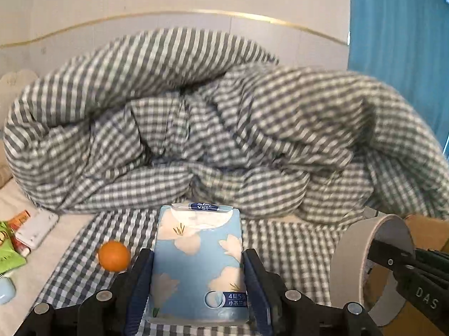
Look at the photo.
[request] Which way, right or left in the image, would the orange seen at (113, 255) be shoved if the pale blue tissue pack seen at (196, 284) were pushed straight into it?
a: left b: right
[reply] a: left
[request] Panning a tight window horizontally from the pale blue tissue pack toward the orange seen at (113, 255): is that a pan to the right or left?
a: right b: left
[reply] b: left
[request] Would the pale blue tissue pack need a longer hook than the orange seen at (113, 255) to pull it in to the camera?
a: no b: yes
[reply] a: no
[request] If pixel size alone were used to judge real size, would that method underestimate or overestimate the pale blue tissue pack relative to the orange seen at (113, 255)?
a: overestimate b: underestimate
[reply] a: overestimate
